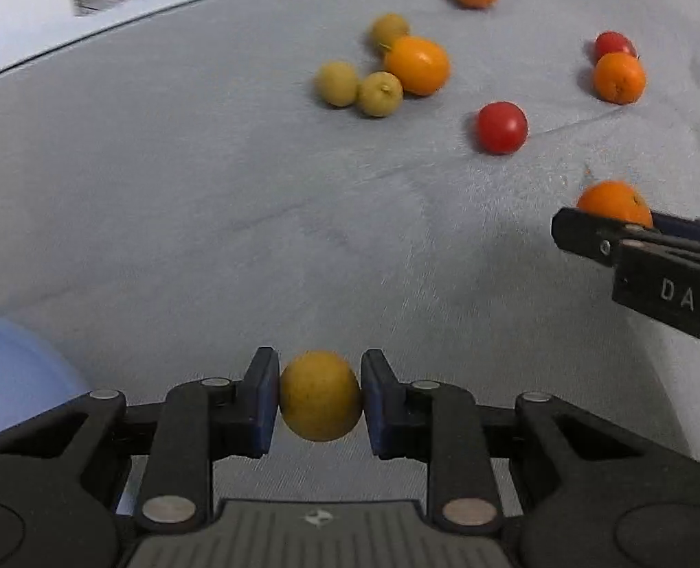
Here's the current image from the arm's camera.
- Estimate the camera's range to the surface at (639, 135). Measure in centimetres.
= 28.5
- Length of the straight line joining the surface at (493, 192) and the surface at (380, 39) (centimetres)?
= 12.0
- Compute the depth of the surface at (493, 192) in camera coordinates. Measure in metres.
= 0.267
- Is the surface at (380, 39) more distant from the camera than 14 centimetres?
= Yes.
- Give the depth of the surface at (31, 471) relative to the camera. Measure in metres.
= 0.062
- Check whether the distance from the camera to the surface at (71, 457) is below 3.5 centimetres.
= No.
